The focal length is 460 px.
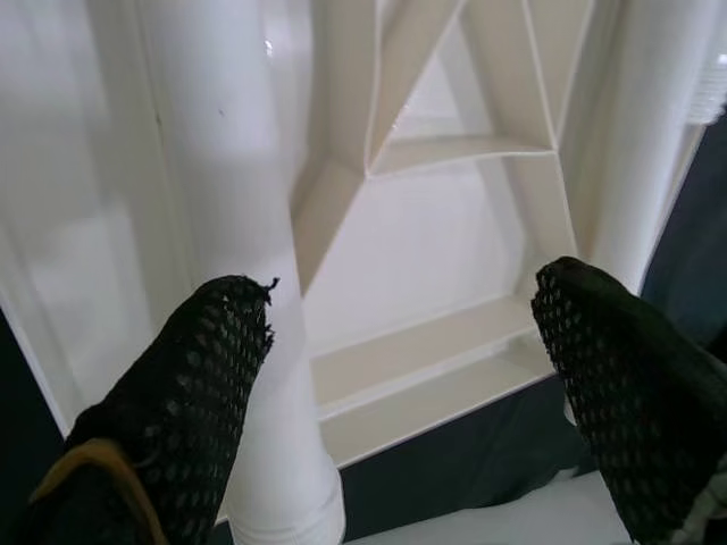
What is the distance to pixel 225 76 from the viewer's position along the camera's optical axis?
98 millimetres

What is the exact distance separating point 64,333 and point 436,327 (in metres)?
0.157

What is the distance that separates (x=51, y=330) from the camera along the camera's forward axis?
0.452ft

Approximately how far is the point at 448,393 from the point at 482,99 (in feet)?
0.480

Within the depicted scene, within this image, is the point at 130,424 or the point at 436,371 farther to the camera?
the point at 436,371

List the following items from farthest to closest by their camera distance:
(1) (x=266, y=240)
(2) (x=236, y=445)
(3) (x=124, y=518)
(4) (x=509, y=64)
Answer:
(4) (x=509, y=64), (1) (x=266, y=240), (2) (x=236, y=445), (3) (x=124, y=518)

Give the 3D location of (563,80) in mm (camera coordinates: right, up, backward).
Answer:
(77, 76, -177)

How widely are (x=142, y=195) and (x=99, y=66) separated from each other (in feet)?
0.119

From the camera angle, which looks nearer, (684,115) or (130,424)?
(130,424)

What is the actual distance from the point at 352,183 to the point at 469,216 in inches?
3.00

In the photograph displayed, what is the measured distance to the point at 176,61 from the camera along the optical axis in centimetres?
9.5

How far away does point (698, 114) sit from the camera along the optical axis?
0.626 ft

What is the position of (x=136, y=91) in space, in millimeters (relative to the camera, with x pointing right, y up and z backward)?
(-63, 49, -120)

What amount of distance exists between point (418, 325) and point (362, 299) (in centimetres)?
4.1

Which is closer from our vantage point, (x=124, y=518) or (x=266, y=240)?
(x=124, y=518)

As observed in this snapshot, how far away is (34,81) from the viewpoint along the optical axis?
108mm

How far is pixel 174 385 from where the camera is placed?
0.208 ft

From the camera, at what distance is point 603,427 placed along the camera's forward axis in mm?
74

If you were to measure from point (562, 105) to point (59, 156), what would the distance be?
179 millimetres

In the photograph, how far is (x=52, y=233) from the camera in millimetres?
126

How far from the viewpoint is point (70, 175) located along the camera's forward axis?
0.400 ft

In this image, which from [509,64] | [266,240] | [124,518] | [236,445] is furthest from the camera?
[509,64]

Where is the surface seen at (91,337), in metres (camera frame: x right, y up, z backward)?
(-0.090, -0.022, -0.145)
